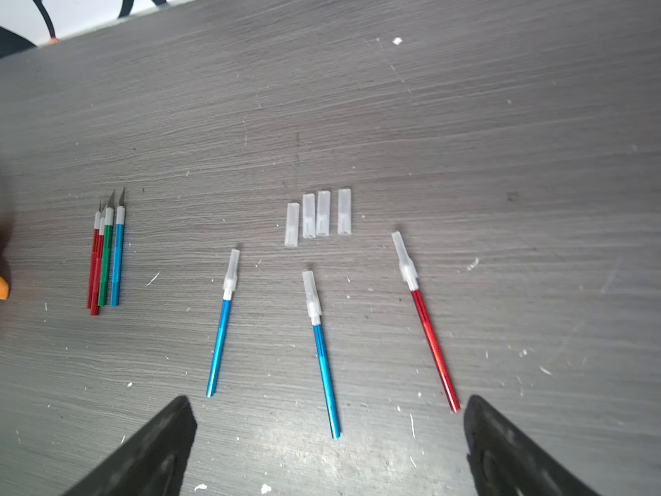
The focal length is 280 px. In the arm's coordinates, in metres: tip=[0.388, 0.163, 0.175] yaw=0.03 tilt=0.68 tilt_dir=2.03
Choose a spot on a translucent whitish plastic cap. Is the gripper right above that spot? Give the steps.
Translucent whitish plastic cap: at (312, 300)
Where the gripper would land: (392, 338)
Gap right in the image ≈ -0.073 m
Gap up in the image ≈ 0.030 m
Image right, in the arm's axes = (cos(yaw), sin(yaw)) = (cos(0.03), sin(0.03)) = (1.000, 0.030)
Image up, in the arm's axes = (-sin(yaw), cos(yaw)) = (-0.030, 1.000)
Move = gap right · image right + gap up · image up = -0.073 · (1.000, 0.030) + 0.030 · (-0.030, 1.000) = (-0.074, 0.028) m
Goal = tip + move = (0.388, 0.163) + (-0.074, 0.028) = (0.314, 0.191) m
Length of the move = √((-0.074)² + 0.028²) = 0.079 m
Lined up (within 0.02 m)? 0.079 ≥ 0.02, so no
